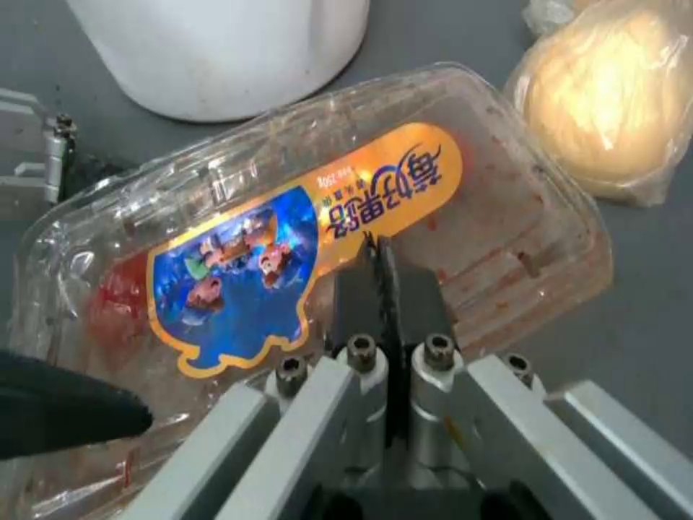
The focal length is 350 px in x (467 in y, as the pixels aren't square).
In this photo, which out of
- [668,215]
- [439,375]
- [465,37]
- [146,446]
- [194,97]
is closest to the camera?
[439,375]

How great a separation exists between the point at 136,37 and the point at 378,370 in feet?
0.57

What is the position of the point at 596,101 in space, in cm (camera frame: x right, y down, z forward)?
(10.8, -5.1, 15.1)

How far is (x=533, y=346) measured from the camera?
0.429 ft

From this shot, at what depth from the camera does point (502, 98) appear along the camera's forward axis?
18.7 cm

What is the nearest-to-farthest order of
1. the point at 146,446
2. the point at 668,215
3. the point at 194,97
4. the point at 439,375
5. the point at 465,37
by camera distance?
the point at 439,375 → the point at 146,446 → the point at 668,215 → the point at 194,97 → the point at 465,37

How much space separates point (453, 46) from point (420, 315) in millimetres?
183

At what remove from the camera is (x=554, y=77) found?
159 mm

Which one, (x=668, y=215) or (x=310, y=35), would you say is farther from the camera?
(x=310, y=35)

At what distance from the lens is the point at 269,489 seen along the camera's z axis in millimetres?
55

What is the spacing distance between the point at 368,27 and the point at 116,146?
173mm

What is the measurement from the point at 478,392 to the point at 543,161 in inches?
4.85

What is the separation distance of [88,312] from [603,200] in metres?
0.23

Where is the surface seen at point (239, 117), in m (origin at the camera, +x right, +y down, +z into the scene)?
(-0.065, -0.062, 0.207)

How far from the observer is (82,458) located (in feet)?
0.39

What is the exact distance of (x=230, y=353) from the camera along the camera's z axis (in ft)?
0.43

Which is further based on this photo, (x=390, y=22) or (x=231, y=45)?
(x=390, y=22)

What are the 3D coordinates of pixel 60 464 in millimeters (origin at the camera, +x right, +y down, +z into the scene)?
(-99, 54, 119)

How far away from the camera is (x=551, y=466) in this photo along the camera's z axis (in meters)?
0.06

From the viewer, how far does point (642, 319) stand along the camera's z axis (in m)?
0.13

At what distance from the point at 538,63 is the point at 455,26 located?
0.10 metres

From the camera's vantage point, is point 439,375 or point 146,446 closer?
point 439,375

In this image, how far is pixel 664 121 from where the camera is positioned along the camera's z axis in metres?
0.15
